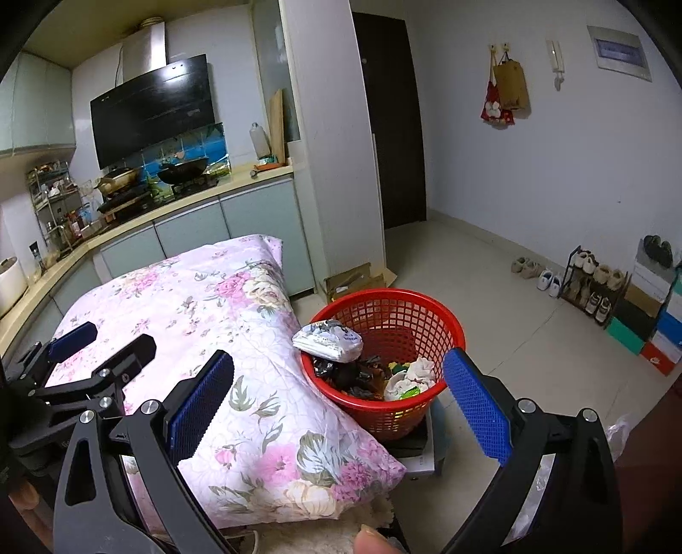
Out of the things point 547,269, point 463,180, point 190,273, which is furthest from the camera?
point 463,180

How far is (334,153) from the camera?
39.27 inches

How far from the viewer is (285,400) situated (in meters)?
0.236

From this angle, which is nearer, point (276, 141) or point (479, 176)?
point (276, 141)

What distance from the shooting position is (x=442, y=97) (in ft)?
5.381

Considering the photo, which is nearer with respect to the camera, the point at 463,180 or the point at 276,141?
the point at 276,141

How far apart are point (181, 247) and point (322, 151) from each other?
81.9 centimetres

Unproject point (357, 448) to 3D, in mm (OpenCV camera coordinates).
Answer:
(18, 162, 214)

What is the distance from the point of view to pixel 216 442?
195 millimetres

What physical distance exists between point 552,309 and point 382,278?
1029mm

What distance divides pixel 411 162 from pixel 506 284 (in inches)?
54.34

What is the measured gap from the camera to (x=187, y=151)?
1364 millimetres

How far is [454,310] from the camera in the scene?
1.296m

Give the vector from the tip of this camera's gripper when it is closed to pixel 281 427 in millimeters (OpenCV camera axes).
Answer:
(-54, 100, 82)

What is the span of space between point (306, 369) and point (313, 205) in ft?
3.062

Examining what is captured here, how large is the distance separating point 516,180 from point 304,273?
5.190 feet

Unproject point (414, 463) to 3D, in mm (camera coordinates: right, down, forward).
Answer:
(142, 345, 390)

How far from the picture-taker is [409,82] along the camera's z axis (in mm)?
1754

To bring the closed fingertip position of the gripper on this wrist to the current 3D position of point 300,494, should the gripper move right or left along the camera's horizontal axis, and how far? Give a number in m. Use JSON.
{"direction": "left", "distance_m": 0.031}

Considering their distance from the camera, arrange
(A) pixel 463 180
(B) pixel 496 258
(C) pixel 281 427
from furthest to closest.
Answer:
(A) pixel 463 180 → (B) pixel 496 258 → (C) pixel 281 427

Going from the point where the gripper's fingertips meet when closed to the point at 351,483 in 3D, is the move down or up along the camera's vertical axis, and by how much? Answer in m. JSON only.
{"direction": "down", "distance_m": 0.133}

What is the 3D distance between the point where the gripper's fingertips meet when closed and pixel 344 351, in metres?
0.144

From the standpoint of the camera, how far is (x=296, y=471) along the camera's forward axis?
6.79 inches

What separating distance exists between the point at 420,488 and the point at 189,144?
2108 millimetres

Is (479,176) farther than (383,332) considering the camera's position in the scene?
Yes

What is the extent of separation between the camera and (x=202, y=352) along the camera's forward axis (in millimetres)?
302

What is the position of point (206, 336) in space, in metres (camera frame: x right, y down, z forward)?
(-0.186, 0.079, 0.330)
